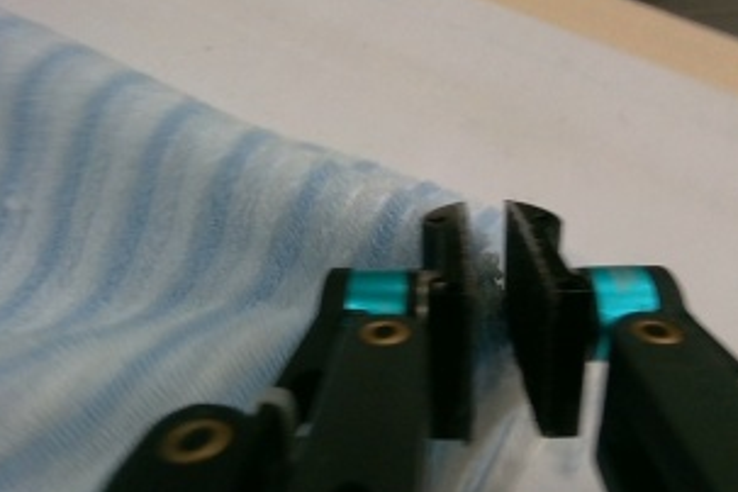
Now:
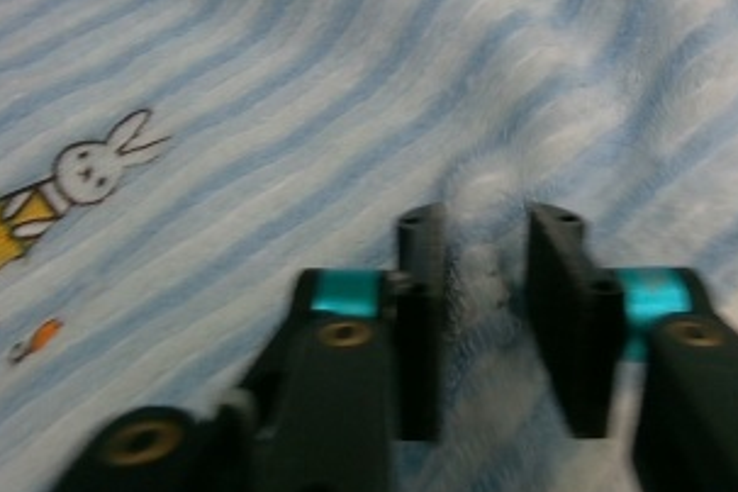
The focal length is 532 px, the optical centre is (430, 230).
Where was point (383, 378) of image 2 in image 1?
on the gripper
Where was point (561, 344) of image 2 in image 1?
on the gripper
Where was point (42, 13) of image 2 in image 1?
out of view
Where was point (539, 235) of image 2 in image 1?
on the gripper
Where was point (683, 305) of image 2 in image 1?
on the gripper
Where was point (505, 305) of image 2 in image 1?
moved
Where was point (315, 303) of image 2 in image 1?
on the gripper
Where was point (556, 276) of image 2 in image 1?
on the gripper
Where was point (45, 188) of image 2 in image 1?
out of view
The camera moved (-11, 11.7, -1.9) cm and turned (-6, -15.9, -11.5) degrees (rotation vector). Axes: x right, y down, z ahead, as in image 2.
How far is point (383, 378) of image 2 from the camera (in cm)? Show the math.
Match in image 1: it moves with the camera, so can't triangulate
Depth ≈ 5.7 cm
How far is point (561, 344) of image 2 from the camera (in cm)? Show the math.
Match in image 1: it moves with the camera, so can't triangulate
Depth ≈ 7.7 cm
